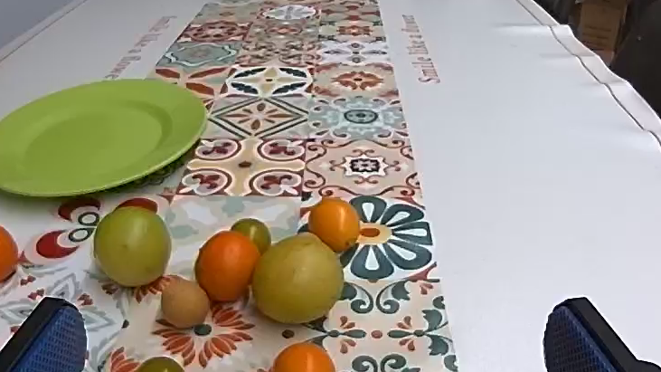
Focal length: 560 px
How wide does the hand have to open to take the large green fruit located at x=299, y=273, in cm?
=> 5.0 cm
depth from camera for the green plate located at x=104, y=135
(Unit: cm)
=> Maybe 50.0 cm.
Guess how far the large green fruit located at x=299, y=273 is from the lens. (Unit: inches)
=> I'd estimate 11.5 in.
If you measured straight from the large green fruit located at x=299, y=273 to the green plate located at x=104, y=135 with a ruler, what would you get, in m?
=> Just about 0.292 m.
